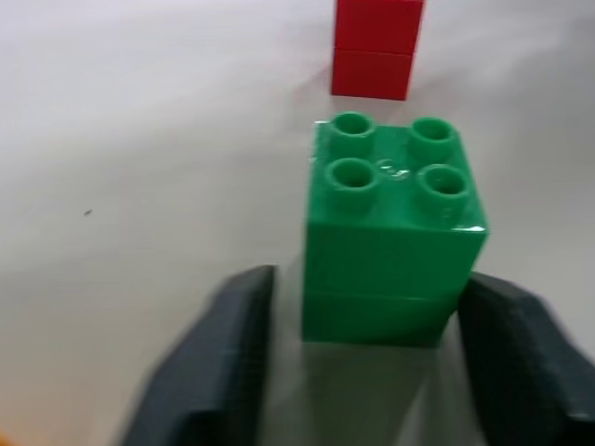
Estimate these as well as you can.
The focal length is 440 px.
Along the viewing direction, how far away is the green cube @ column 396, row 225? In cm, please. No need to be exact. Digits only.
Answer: 8
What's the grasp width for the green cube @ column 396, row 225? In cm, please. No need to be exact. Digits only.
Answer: 3
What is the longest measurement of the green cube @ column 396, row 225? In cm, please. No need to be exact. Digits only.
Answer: 5
